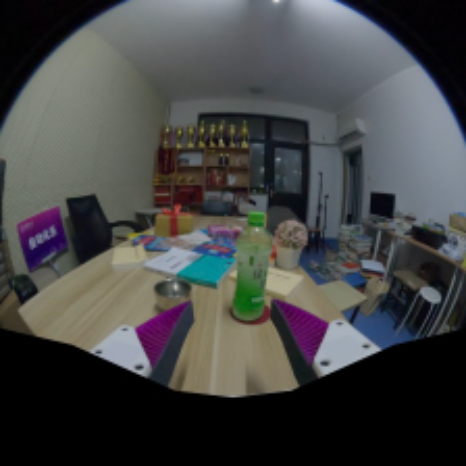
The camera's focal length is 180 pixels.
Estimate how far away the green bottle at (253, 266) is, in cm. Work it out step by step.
Physical span ≈ 4.9 cm
Endpoints: (239, 265), (268, 269)
Span in pixels = √((268 - 239)² + (269 - 265)²) = 29 px
Depth = focal length × physical span / span in pixels = 180 × 4.9 / 29 = 30.4 cm
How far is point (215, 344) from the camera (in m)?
0.275
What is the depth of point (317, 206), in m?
3.323
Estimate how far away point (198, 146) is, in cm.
309.9
